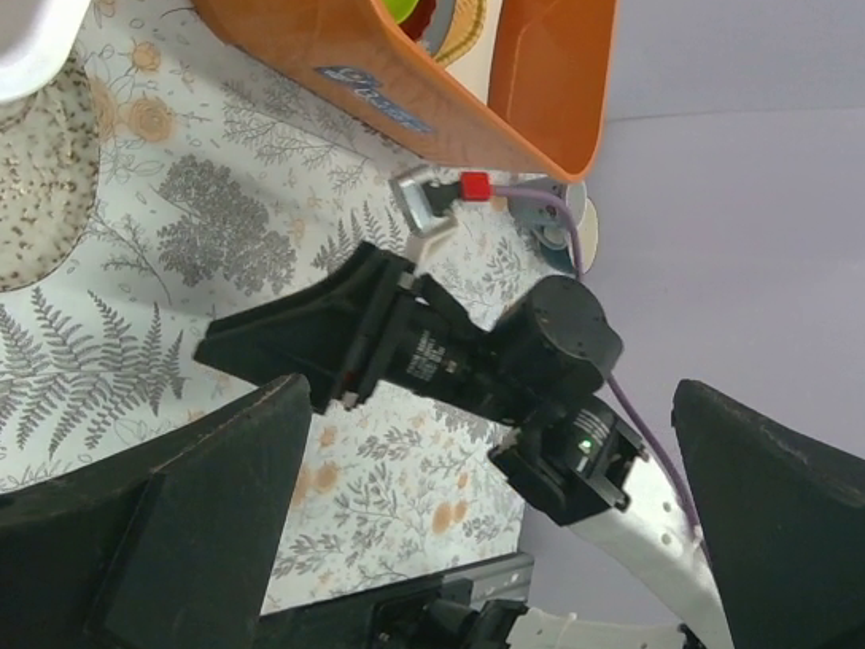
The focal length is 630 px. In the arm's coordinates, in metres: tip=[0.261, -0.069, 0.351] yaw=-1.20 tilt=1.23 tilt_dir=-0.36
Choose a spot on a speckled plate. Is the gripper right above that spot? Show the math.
Speckled plate: pixel (48, 128)
Spot straight below the gripper: left of the picture
Gap right in the picture ≈ 0.066 m
Gap up in the picture ≈ 0.101 m
Picture right, in the arm's axes = (cos(yaw), sin(yaw)) = (cos(-1.20), sin(-1.20)) = (0.362, -0.932)
Picture up, in the arm's axes = (-sin(yaw), cos(yaw)) = (0.932, 0.362)
Move = gap right × picture right + gap up × picture up = 0.066 × (0.362, -0.932) + 0.101 × (0.932, 0.362) = (0.118, -0.025) m
Target = tip + move = (0.261, -0.069) + (0.118, -0.025) = (0.379, -0.094) m
Distance to move = √(0.118² + (-0.025)²) = 0.121 m
Lined up (within 0.02 m)? 0.121 ≥ 0.02, so no
